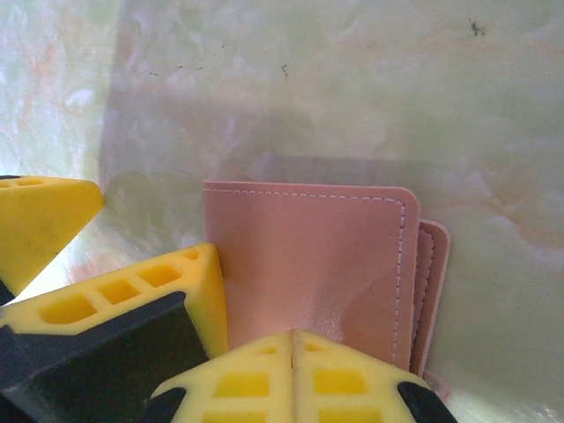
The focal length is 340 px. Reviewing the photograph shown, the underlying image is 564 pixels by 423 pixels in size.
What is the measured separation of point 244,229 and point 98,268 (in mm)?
129

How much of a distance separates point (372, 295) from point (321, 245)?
1.9 cm

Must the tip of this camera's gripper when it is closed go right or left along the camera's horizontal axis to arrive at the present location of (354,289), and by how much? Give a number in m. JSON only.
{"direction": "right", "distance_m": 0.018}

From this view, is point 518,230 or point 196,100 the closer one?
point 518,230

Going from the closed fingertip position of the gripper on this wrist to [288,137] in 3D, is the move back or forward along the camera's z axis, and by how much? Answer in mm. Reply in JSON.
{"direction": "forward", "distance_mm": 18}

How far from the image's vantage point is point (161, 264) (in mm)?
99

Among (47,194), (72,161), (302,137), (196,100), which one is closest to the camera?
(302,137)

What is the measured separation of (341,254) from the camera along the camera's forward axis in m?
0.10

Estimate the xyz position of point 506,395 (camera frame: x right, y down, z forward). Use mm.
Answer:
(55, 46, 85)

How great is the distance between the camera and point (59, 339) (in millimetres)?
66

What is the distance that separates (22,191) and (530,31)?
0.19 m

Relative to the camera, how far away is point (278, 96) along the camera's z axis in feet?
0.36

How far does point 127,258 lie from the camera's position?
176 millimetres

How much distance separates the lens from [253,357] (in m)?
0.07

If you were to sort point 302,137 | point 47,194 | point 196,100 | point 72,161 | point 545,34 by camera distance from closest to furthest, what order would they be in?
1. point 545,34
2. point 302,137
3. point 196,100
4. point 47,194
5. point 72,161

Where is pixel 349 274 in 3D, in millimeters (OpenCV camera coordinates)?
(18, 17, 94)

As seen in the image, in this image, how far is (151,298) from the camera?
8.3 cm

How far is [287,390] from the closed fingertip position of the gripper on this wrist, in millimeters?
31

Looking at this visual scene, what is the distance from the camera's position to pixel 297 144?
0.358 feet

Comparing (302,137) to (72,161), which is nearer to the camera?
(302,137)

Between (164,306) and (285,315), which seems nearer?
(164,306)

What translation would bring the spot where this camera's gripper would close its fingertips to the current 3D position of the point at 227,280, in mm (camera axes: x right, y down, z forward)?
(-21, -13, 26)

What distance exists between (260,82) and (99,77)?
4.05 inches

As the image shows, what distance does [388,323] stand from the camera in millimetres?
91

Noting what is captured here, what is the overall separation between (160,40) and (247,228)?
89mm

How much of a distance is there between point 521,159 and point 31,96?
262mm

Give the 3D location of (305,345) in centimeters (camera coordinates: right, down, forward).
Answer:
(0.5, 3.2, 8.1)
